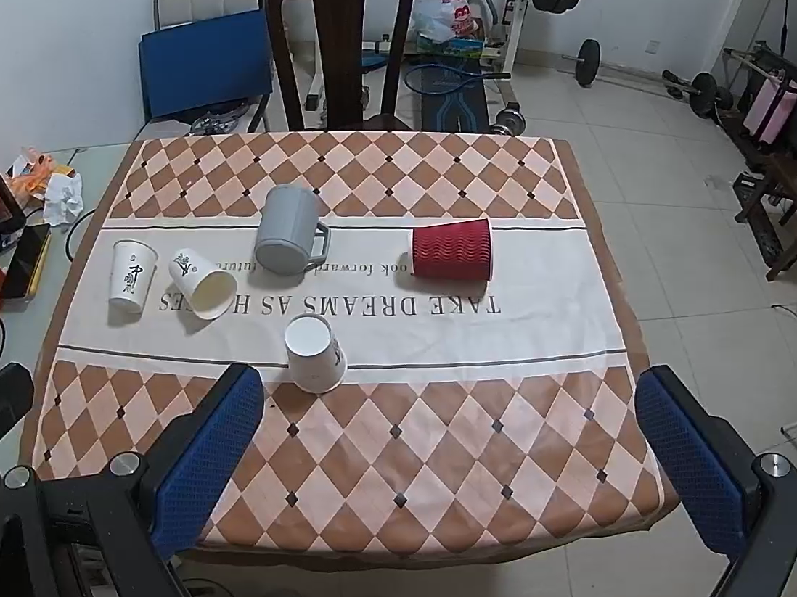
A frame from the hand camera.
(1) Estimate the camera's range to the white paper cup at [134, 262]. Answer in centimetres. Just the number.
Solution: 52.3
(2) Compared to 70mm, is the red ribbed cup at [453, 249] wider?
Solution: Yep
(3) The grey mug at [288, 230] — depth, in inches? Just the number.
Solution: 22.6
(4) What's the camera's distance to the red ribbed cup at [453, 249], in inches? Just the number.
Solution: 23.6
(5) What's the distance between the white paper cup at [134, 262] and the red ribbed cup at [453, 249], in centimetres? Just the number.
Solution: 45.9
